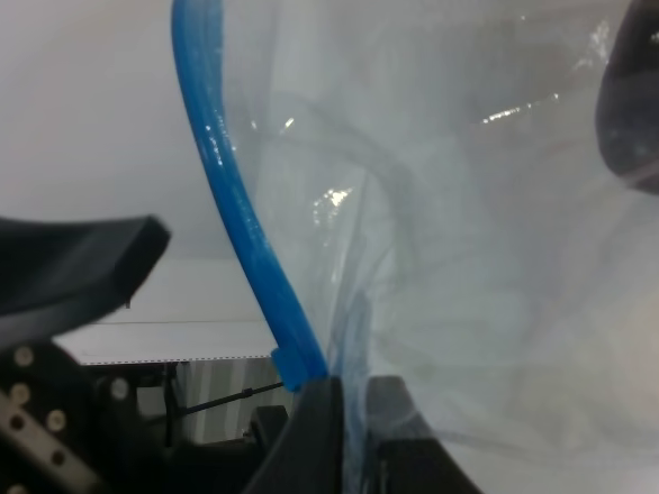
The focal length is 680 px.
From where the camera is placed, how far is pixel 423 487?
0.083 meters

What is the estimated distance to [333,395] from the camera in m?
0.105

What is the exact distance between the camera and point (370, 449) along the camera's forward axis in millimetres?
97

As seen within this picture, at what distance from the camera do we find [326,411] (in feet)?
0.327

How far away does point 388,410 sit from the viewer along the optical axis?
102mm

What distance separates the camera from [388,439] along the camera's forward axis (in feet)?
0.307

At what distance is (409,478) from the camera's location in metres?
0.084
